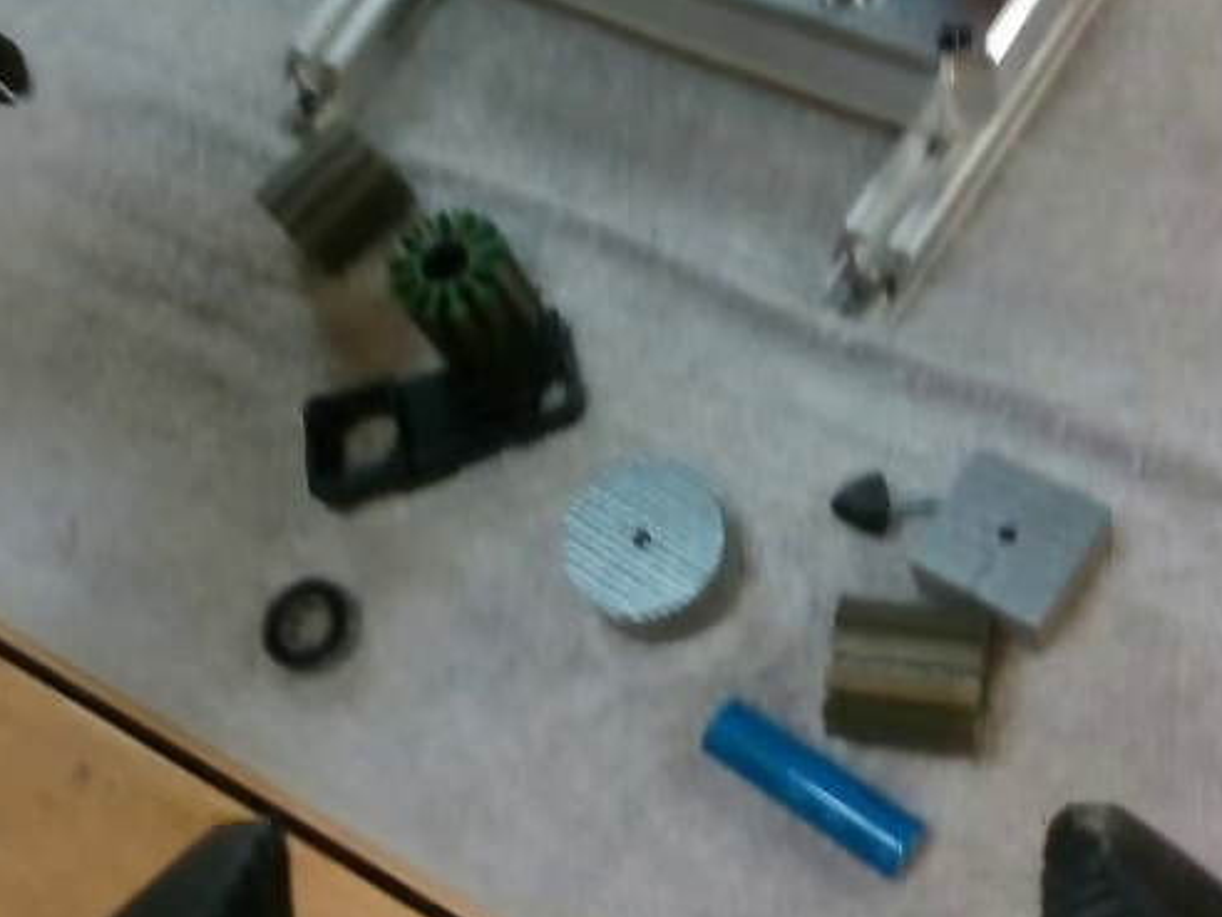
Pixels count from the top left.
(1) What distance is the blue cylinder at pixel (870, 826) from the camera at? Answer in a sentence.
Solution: From where the picture was taken, the blue cylinder at pixel (870, 826) is about 40.0 centimetres away.
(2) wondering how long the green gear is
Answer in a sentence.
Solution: The length of the green gear is about 5.2 centimetres.
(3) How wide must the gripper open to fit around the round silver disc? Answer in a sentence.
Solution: A gripper closing on the round silver disc needs an opening of about 4.8 centimetres.
